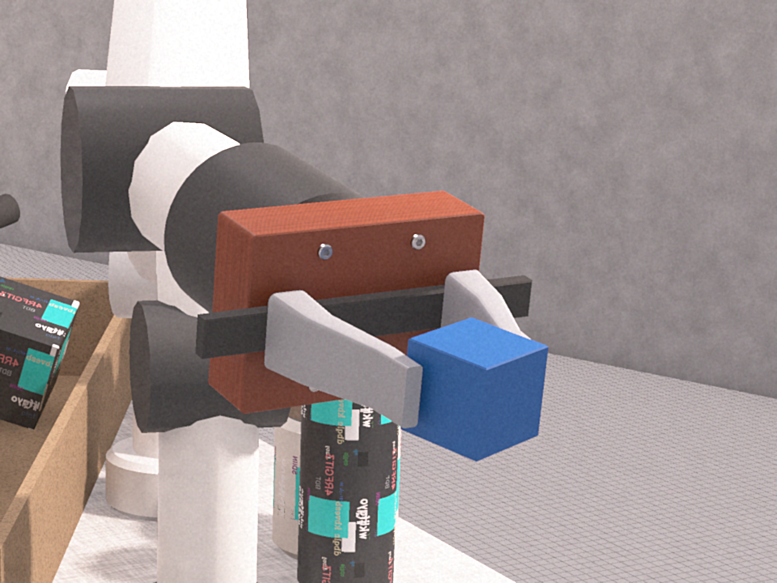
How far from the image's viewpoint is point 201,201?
0.724 meters

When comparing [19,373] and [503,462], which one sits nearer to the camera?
[19,373]

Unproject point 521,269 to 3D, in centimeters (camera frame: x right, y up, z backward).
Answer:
(29.5, 4.9, -472.9)

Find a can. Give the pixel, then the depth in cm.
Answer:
[346, 494], 113.8 cm

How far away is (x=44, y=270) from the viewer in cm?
540.9

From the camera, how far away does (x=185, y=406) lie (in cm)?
99.7

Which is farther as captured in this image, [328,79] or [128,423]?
[328,79]

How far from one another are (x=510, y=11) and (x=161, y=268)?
3.697 meters

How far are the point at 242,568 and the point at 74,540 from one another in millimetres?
235

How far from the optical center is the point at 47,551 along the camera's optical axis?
114.7cm

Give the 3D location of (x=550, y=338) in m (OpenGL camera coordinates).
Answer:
(0.358, -0.103, -4.711)

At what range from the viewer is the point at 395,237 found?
0.683 metres

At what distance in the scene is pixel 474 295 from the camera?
678 millimetres

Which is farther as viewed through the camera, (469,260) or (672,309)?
(672,309)

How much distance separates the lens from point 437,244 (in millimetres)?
692

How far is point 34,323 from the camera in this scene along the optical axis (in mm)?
1438

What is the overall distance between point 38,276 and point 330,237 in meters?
4.738

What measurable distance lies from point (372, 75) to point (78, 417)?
368.4 cm
